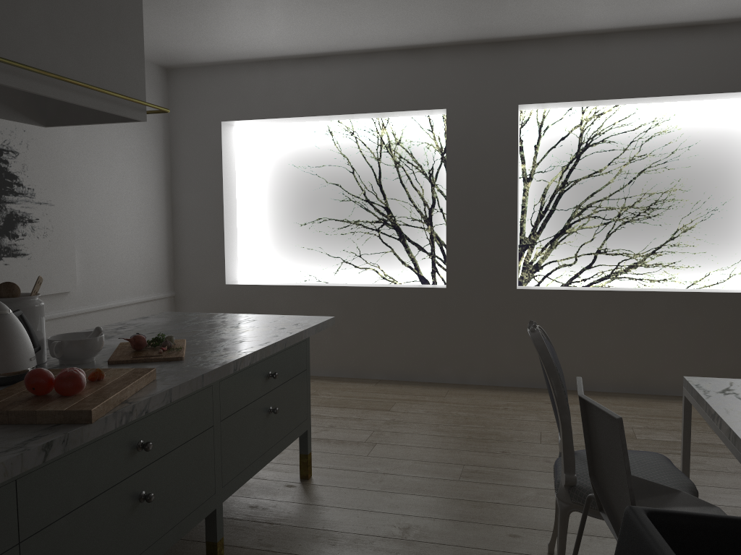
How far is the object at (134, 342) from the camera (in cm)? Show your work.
Endpoints: (119, 339), (146, 339)
Physical size ~ 8.6 cm
Size in pixels = 146 - 119 = 27 px
Focal length ~ 640 px
Depth = focal length * physical size / size in pixels = 640 * 8.6 / 27 = 203.9 cm
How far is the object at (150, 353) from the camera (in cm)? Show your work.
Endpoints: (111, 355), (185, 350)
Physical size ~ 24.5 cm
Size in pixels = sqrt((185 - 111)**2 + (355 - 350)**2) = 74 px
Depth = focal length * physical size / size in pixels = 640 * 24.5 / 74 = 211.9 cm
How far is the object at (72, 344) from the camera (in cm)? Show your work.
Endpoints: (49, 352), (104, 341)
Physical size ~ 17.0 cm
Size in pixels = sqrt((104 - 49)**2 + (352 - 341)**2) = 56 px
Depth = focal length * physical size / size in pixels = 640 * 17.0 / 56 = 194.3 cm
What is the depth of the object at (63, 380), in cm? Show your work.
Endpoints: (24, 378), (102, 378)
Physical size ~ 18.7 cm
Size in pixels = 102 - 24 = 78 px
Depth = focal length * physical size / size in pixels = 640 * 18.7 / 78 = 153.4 cm
